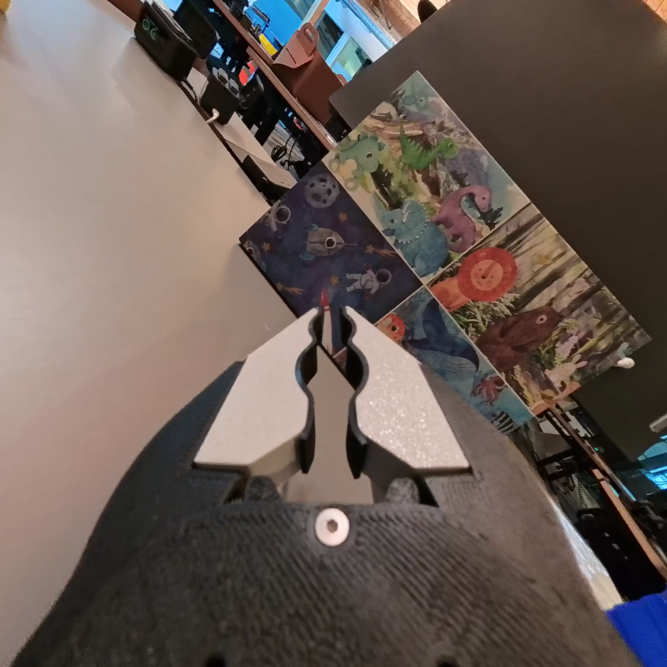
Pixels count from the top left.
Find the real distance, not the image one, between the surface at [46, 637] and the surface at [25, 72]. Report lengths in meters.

0.342

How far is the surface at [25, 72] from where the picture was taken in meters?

0.206

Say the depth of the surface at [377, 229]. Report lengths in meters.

0.258

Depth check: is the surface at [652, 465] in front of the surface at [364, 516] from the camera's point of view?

no

